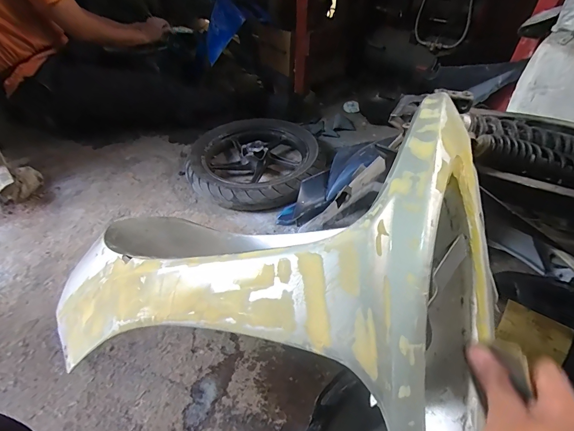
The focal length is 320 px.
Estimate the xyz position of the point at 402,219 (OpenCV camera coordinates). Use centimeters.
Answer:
(11.0, 0.4, 30.7)

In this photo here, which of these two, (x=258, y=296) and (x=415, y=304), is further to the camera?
(x=258, y=296)

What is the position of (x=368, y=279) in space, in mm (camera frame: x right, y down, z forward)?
(74, 57, 291)

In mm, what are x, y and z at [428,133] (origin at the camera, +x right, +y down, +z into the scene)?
(152, -88, 347)

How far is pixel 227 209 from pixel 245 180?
191mm

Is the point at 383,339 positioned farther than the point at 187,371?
No

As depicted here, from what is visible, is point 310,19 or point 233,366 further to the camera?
point 310,19

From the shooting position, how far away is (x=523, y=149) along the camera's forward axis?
1.546 ft

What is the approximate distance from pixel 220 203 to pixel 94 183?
0.49 metres

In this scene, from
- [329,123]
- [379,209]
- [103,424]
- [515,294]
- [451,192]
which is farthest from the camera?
[329,123]

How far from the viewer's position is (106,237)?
515 millimetres

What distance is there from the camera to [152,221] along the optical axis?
63.0cm

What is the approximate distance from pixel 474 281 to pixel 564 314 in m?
0.54

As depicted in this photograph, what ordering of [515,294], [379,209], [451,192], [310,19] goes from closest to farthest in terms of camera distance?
[379,209] → [451,192] → [515,294] → [310,19]

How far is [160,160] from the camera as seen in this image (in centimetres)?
123.0

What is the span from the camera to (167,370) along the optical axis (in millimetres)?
664

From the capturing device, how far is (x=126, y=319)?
0.40 meters

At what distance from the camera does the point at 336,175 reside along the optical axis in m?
0.91

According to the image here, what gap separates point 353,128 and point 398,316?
1183mm

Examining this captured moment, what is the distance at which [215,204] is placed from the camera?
39.84 inches

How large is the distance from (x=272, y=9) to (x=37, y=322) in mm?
1561

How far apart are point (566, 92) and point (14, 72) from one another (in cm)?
159.2

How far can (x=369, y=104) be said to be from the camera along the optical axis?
1.48m
